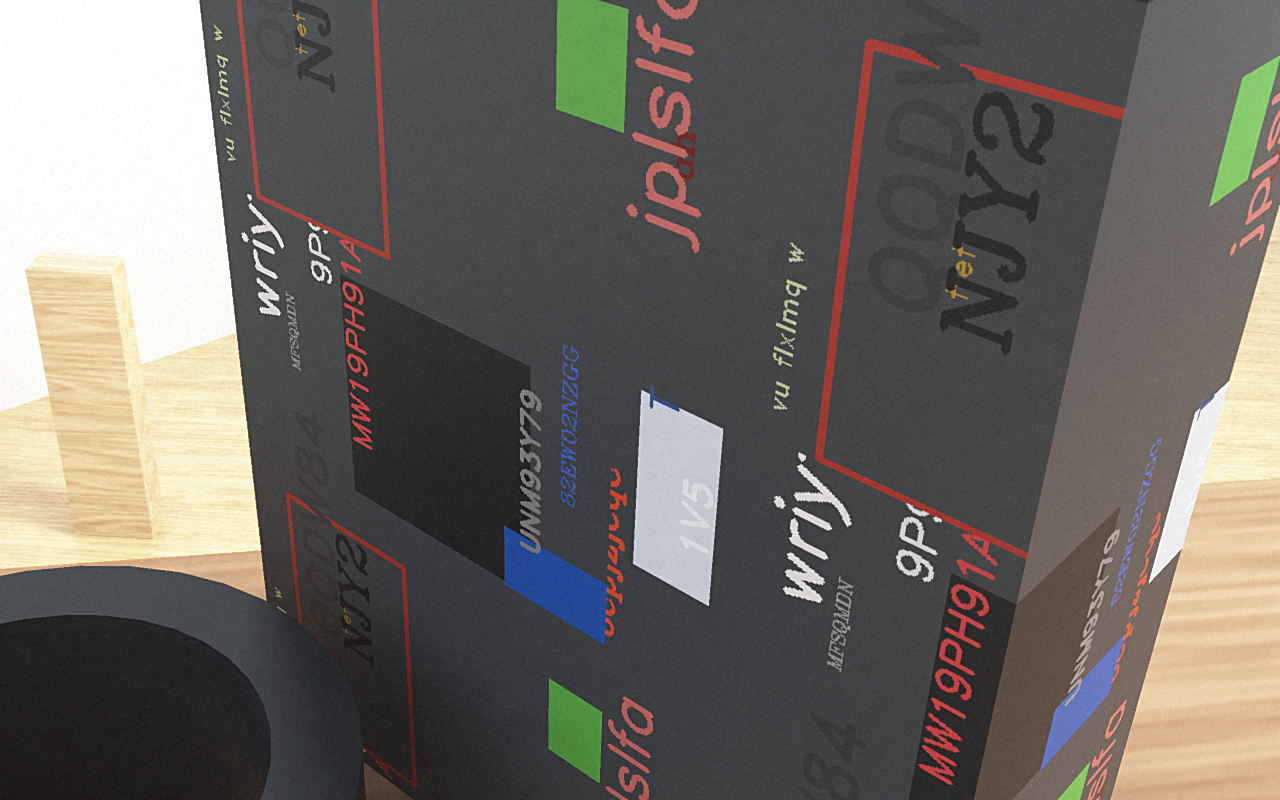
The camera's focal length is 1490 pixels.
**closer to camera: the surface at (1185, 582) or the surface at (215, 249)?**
the surface at (1185, 582)

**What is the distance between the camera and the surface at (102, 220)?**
about 308.2 centimetres

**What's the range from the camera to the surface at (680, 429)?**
about 19.8 centimetres

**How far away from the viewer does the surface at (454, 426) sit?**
about 23.2 centimetres

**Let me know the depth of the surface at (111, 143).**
about 302.6 centimetres

